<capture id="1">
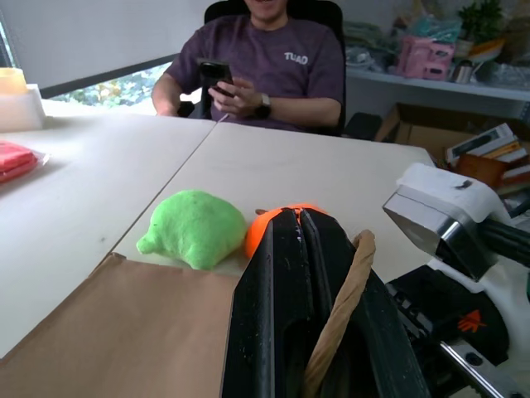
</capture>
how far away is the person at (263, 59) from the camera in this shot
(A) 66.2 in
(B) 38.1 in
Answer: (B) 38.1 in
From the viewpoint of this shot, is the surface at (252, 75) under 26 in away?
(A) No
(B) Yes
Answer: (A) No
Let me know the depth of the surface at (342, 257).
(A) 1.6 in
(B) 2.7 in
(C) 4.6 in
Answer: (B) 2.7 in
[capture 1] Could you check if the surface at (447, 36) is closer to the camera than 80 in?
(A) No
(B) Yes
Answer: (B) Yes
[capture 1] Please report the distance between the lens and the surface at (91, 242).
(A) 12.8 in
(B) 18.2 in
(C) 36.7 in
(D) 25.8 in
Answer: (A) 12.8 in
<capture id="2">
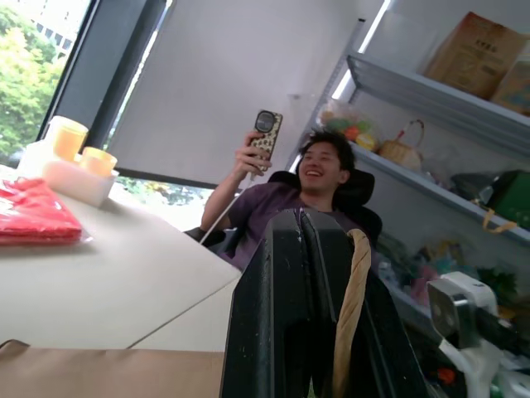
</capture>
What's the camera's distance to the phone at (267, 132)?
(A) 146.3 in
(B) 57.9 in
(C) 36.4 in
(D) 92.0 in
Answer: (C) 36.4 in
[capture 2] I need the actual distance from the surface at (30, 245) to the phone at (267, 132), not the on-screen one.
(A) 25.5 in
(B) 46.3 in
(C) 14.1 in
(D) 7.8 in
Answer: (A) 25.5 in
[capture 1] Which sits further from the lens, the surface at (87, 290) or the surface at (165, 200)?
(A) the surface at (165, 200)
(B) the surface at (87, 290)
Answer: (A) the surface at (165, 200)
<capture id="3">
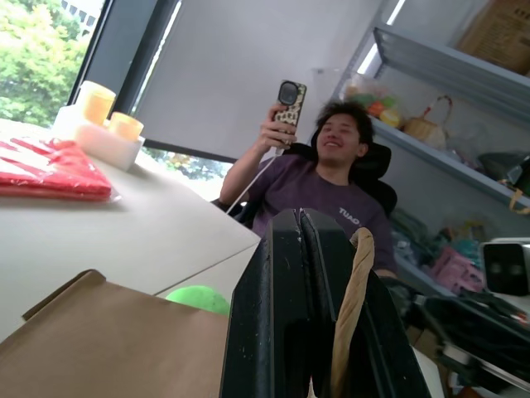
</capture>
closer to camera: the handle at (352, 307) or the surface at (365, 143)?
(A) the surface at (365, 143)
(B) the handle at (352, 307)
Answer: (B) the handle at (352, 307)
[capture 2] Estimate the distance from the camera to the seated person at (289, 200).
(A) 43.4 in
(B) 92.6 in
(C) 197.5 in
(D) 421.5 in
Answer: (A) 43.4 in
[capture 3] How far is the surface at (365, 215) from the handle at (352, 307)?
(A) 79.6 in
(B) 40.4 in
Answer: (B) 40.4 in
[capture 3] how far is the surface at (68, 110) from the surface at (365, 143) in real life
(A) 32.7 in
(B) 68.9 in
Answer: (A) 32.7 in
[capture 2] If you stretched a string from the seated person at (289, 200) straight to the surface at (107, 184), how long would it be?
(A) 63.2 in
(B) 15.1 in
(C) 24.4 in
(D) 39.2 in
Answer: (C) 24.4 in
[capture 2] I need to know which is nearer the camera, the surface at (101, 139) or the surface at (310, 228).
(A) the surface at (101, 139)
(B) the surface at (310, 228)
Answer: (B) the surface at (310, 228)
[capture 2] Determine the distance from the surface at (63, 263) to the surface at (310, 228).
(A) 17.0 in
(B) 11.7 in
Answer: (A) 17.0 in
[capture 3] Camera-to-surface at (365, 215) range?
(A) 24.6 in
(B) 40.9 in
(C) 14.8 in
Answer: (B) 40.9 in
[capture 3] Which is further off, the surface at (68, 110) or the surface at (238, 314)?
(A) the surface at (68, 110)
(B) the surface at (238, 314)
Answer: (A) the surface at (68, 110)
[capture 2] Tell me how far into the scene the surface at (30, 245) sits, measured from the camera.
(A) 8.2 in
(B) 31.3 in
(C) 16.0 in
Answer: (C) 16.0 in
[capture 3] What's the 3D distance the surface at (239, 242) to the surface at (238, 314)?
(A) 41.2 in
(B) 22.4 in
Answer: (B) 22.4 in
